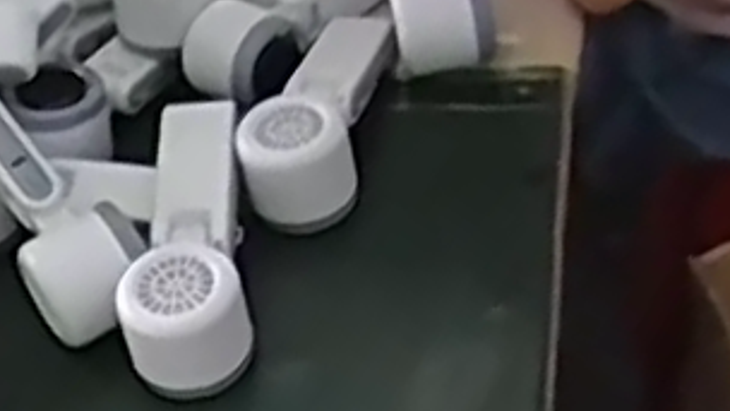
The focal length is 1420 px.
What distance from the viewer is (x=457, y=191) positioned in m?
0.82

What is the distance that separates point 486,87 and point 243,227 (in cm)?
17.1

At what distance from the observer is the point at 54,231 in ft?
2.27

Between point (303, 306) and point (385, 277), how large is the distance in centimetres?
4.6

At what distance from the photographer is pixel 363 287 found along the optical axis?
71.9 centimetres

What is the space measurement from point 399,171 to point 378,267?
121 mm

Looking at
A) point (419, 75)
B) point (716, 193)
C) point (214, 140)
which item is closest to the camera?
point (214, 140)

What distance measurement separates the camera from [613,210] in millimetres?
1181

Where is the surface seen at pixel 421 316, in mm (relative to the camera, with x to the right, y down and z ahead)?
(28, 55, 705)

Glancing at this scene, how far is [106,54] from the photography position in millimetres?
829

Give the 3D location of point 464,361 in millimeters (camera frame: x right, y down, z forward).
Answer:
(47, 74, 672)

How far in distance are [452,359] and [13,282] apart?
9.09 inches

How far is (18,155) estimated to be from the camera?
69.8cm

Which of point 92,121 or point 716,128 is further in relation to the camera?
point 716,128

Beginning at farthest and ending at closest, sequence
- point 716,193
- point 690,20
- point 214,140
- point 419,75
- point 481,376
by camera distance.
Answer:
point 716,193 → point 690,20 → point 419,75 → point 214,140 → point 481,376

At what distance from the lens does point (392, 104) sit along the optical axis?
0.83 meters

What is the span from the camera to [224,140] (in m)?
0.73

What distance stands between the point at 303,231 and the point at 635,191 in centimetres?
47.4

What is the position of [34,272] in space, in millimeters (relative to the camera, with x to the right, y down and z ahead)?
(-160, 33, 682)

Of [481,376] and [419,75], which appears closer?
[481,376]

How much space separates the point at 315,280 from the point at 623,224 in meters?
0.53

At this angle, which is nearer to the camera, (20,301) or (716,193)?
(20,301)

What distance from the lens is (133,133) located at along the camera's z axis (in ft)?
2.52
